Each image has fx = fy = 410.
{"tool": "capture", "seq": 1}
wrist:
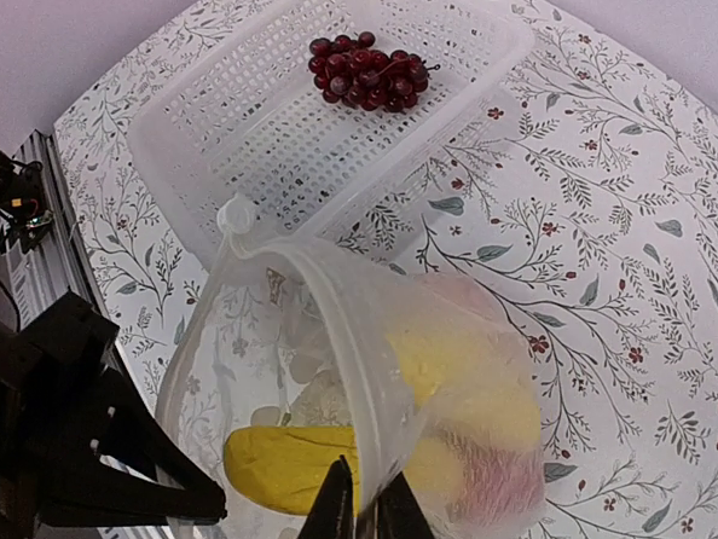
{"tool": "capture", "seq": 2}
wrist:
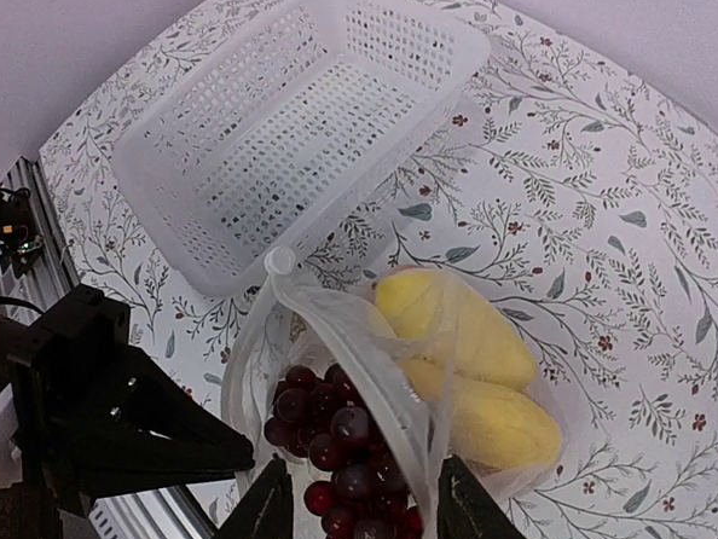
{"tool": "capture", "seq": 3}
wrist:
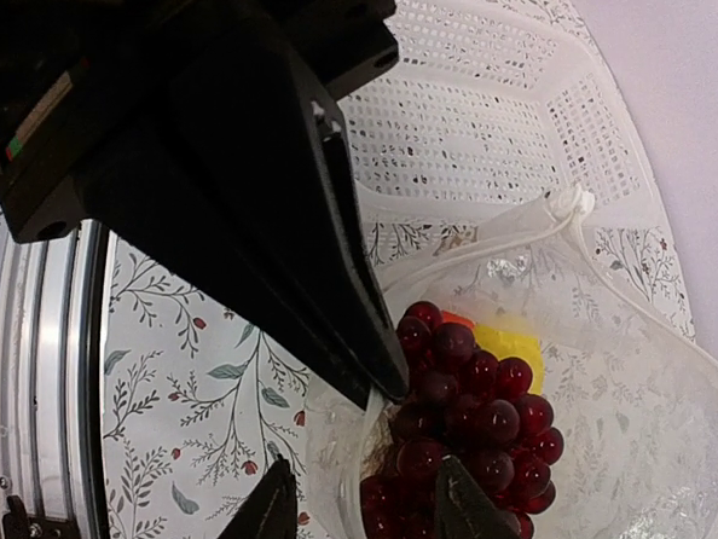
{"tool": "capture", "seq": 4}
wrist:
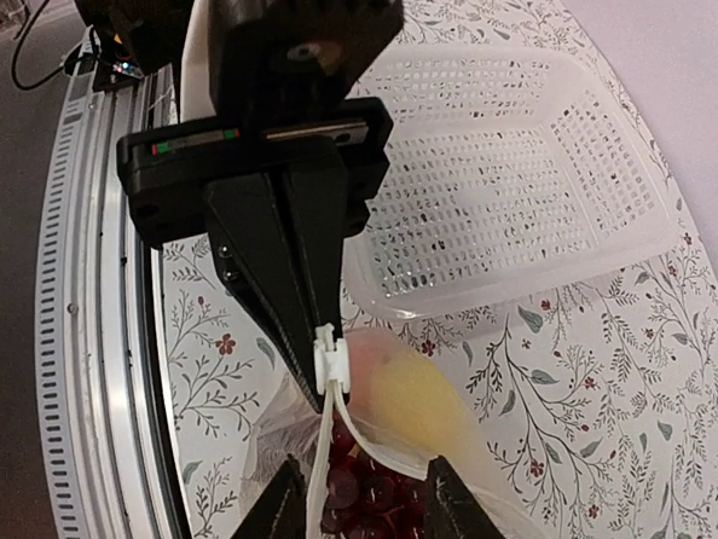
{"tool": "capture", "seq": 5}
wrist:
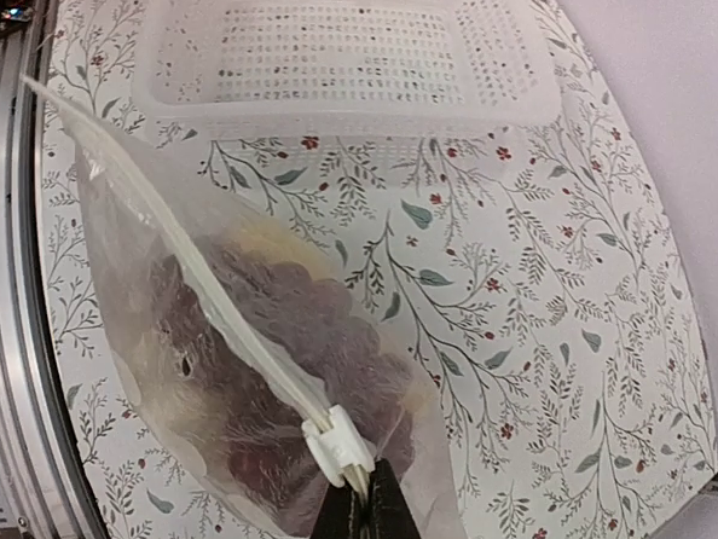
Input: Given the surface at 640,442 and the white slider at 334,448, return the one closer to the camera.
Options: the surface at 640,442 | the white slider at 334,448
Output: the white slider at 334,448
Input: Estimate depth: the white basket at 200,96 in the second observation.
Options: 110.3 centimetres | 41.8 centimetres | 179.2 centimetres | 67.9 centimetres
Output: 41.8 centimetres
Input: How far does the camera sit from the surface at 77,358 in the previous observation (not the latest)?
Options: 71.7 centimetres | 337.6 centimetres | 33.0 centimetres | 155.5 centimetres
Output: 33.0 centimetres
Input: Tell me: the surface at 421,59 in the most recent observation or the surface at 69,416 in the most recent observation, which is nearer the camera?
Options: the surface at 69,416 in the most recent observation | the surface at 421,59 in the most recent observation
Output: the surface at 69,416 in the most recent observation
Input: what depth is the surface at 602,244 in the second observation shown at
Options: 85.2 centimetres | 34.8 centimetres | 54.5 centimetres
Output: 34.8 centimetres
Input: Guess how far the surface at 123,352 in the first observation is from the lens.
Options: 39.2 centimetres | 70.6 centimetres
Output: 39.2 centimetres
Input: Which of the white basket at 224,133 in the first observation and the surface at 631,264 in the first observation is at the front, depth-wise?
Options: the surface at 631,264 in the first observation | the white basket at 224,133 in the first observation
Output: the surface at 631,264 in the first observation
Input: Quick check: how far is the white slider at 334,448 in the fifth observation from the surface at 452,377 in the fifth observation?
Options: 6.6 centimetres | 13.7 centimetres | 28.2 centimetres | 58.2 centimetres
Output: 28.2 centimetres
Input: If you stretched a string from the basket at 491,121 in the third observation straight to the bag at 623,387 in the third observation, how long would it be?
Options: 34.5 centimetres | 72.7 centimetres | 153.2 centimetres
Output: 34.5 centimetres
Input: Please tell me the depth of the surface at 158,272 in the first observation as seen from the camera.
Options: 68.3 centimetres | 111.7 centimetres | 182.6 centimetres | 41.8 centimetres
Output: 41.8 centimetres
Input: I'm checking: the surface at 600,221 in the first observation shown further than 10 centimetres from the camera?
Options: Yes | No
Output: Yes
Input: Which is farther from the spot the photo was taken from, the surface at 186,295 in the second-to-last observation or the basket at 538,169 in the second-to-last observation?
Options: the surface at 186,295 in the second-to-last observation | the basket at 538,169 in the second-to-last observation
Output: the basket at 538,169 in the second-to-last observation
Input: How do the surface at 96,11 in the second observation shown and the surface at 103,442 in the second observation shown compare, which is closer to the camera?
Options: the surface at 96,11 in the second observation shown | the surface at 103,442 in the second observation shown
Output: the surface at 103,442 in the second observation shown
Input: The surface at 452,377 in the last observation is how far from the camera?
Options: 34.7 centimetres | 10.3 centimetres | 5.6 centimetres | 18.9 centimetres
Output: 34.7 centimetres
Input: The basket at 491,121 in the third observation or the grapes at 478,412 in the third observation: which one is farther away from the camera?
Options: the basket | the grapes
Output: the basket
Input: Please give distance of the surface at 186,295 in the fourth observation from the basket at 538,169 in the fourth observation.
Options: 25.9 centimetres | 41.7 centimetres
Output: 41.7 centimetres
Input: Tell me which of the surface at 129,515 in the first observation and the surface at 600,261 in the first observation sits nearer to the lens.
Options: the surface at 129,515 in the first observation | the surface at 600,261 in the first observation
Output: the surface at 129,515 in the first observation
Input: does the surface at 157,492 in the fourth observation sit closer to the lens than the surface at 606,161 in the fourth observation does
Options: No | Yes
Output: Yes
